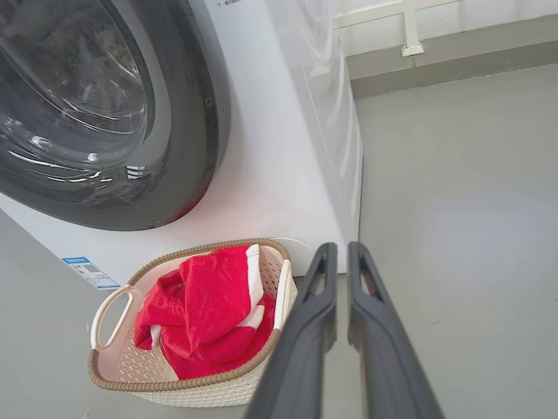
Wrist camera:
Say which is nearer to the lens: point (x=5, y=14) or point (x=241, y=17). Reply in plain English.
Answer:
When point (x=5, y=14) and point (x=241, y=17) are compared by distance to the camera, the closer is point (x=241, y=17).
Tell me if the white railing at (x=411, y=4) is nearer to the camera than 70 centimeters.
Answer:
no
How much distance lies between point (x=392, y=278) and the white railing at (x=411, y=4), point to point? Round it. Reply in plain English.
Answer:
The 3D distance between point (x=392, y=278) and the white railing at (x=411, y=4) comes to 101 centimeters.
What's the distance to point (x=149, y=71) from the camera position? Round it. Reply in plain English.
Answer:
The picture puts point (x=149, y=71) at a depth of 39 centimeters.
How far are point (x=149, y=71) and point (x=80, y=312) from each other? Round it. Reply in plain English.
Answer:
In the real scene, point (x=149, y=71) and point (x=80, y=312) are separated by 68 centimeters, point to point.
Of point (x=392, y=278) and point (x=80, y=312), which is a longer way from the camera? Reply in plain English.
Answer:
Seen from the camera, of point (x=392, y=278) and point (x=80, y=312) the further one is point (x=80, y=312).
